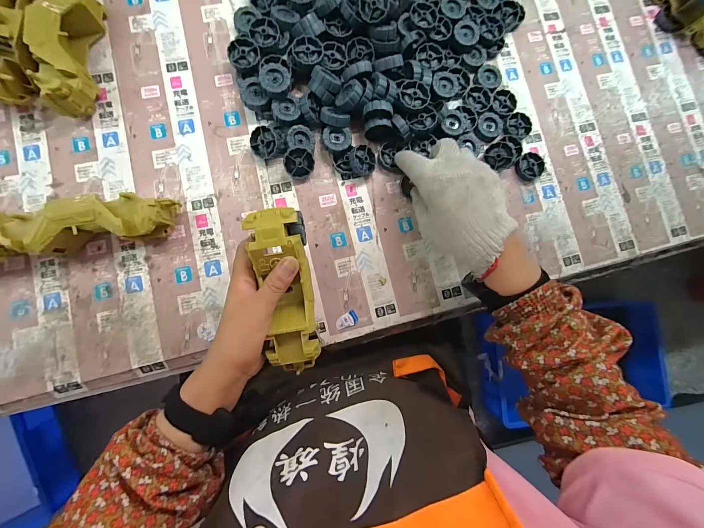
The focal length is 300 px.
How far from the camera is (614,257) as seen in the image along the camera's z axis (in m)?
0.436

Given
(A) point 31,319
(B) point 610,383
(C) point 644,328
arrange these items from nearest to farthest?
(B) point 610,383, (A) point 31,319, (C) point 644,328

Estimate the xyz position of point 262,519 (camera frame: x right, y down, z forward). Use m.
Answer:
(-0.065, 0.187, 0.218)

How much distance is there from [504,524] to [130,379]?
41.0 cm

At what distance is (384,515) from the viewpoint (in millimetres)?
216

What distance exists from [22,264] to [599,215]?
30.40 inches

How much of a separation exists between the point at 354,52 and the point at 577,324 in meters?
0.428

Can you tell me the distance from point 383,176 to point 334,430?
1.041 ft

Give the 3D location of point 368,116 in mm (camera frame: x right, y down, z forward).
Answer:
(21, -189, 381)

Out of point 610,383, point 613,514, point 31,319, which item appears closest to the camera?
point 613,514

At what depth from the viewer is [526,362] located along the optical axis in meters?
0.303

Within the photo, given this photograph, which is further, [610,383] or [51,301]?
[51,301]

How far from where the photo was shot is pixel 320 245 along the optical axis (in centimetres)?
39.4

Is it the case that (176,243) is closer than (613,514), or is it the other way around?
(613,514)

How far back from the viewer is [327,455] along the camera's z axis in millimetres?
271

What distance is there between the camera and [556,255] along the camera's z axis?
16.84 inches

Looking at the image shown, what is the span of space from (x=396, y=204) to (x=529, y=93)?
0.908 ft

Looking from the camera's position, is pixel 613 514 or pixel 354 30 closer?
pixel 613 514

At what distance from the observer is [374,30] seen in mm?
401

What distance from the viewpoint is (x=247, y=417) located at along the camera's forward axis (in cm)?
32.4

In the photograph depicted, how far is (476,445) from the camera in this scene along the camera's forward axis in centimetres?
24.2

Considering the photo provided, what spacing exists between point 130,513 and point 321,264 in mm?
288

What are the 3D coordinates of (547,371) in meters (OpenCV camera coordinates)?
(0.195, 0.107, 0.297)
